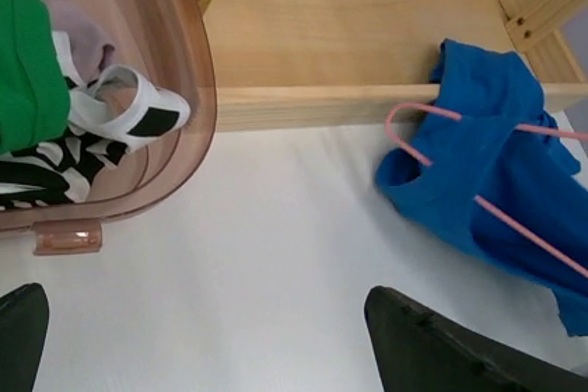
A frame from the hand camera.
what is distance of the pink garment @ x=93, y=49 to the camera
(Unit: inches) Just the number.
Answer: 16.1
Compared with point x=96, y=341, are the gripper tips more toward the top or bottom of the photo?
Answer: top
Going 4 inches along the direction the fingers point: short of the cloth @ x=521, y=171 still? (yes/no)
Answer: yes
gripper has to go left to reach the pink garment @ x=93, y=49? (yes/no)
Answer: yes
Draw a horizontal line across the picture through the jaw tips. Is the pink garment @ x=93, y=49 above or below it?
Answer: above
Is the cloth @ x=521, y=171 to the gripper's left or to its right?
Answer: right
